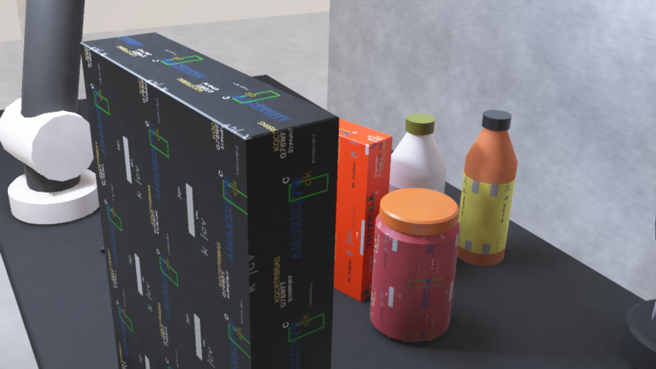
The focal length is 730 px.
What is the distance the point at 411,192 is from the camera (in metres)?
0.68

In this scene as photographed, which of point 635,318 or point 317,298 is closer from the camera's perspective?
point 317,298

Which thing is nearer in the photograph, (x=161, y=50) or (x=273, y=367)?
(x=273, y=367)

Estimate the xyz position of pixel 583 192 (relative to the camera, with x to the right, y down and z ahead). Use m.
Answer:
(0.353, 0.012, 1.000)

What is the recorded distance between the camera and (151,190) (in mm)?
421

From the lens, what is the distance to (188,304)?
1.365 ft

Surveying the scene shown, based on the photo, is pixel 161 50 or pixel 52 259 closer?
pixel 161 50

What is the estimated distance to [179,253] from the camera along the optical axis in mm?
409

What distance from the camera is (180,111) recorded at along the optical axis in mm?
362

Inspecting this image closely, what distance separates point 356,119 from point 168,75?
1.10m

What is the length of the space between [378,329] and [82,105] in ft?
2.63

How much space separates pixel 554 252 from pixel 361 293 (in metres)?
0.26

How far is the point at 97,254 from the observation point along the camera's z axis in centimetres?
81.3

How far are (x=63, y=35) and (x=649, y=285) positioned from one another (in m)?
0.78

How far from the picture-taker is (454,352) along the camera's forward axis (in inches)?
26.41

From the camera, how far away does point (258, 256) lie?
1.128 feet

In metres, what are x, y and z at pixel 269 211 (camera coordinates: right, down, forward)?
(-0.027, 0.013, 0.338)
